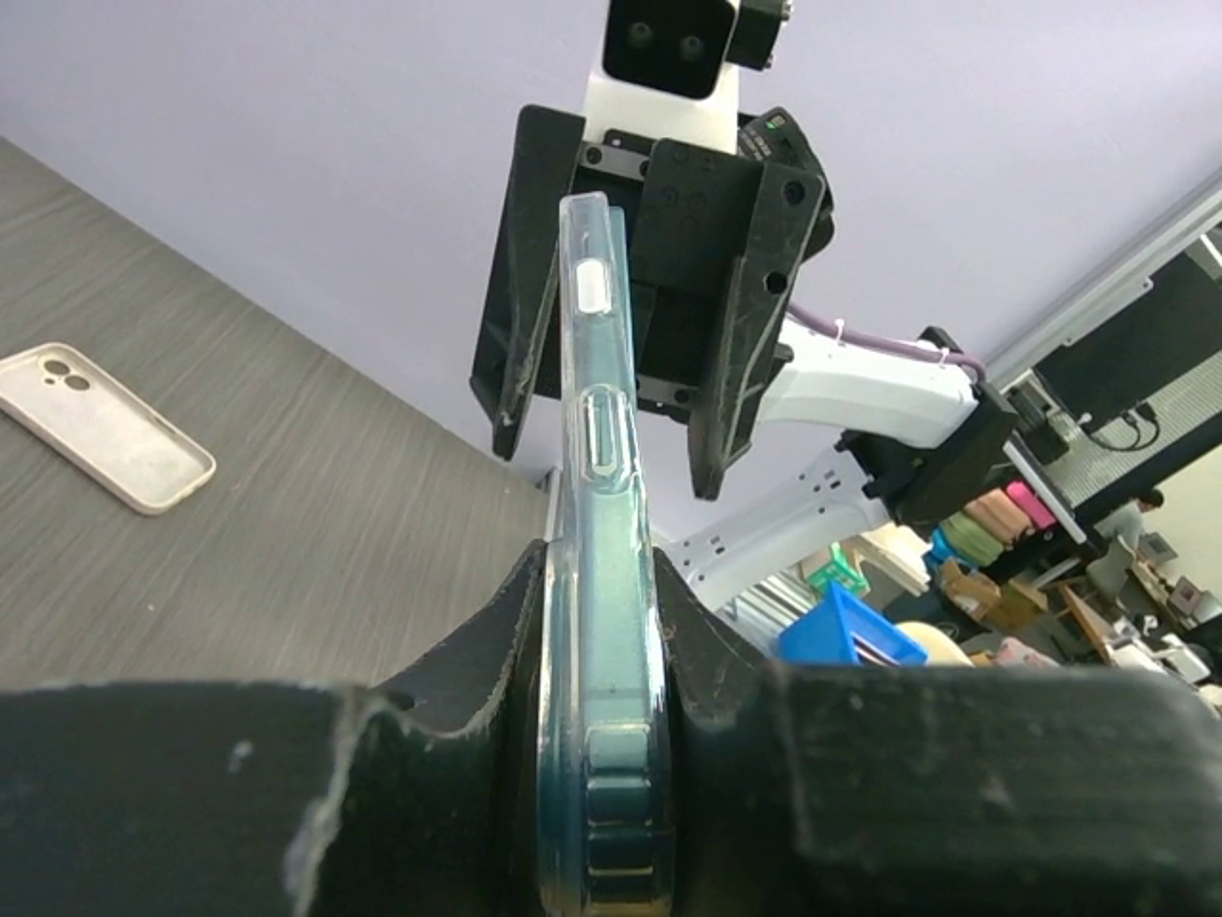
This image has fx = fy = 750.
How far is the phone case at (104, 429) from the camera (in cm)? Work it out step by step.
Real span: about 15.2 cm
Opposite edges: (11, 357), (188, 494)
Span in pixels = sqrt((188 - 11)^2 + (494 - 357)^2) = 224 px
Distance = focal length * real span / span in pixels = 750 * 15.2 / 224 = 50.9 cm
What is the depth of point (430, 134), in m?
0.71
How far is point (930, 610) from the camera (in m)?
3.58
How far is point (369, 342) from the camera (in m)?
0.81
